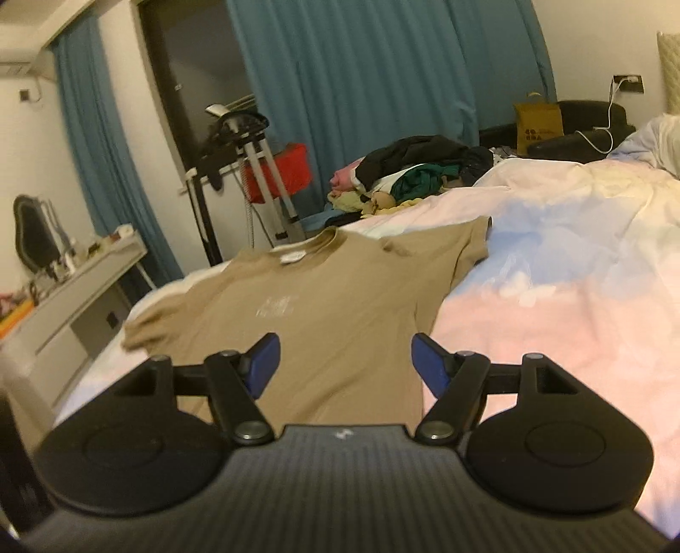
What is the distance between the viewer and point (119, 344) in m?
0.567

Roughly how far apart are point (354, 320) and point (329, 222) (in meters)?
1.162

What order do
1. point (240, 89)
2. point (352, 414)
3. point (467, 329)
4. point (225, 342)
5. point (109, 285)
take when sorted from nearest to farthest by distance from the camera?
point (352, 414) < point (467, 329) < point (225, 342) < point (109, 285) < point (240, 89)

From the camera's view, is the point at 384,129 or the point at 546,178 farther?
the point at 384,129

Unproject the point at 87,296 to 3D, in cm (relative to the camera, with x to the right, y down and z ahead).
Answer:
(-130.8, 15.6, 120.7)

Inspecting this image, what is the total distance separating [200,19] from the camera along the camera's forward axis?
4.969ft

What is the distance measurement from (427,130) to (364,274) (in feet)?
4.941

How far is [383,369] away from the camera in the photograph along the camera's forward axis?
0.342 m

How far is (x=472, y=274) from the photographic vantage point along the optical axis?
45.8cm

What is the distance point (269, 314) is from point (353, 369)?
200 millimetres

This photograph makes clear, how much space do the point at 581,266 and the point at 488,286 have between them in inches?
6.13

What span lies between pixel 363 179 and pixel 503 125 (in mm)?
1055

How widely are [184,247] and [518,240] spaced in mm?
2101

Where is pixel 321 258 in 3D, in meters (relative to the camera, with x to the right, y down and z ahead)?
(-0.046, -0.014, 0.630)

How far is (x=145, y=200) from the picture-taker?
184.7 centimetres

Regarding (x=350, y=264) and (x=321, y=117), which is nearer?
(x=350, y=264)

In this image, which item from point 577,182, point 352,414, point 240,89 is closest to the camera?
point 352,414

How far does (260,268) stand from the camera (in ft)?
2.089

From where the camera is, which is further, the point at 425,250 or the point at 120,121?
the point at 120,121

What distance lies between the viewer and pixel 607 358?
24.1 cm

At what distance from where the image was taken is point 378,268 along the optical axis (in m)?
0.531

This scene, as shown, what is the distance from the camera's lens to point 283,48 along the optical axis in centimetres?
145.3

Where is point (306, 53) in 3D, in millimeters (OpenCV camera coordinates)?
(-223, -1215, 1513)
